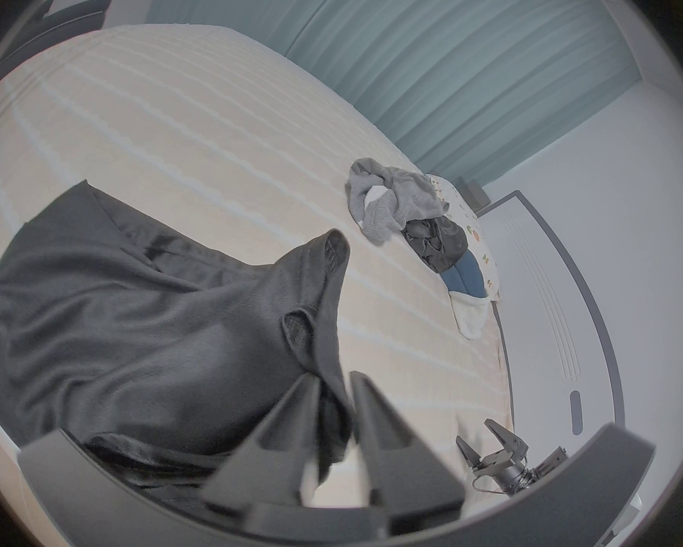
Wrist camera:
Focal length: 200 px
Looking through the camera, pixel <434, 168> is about 54 inches away.
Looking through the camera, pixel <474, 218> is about 40 inches away.
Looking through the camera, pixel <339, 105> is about 27 inches away.
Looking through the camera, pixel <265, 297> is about 6 inches away.
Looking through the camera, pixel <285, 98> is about 16 inches away.
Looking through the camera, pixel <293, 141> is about 13 inches away.
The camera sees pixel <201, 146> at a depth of 8 inches.
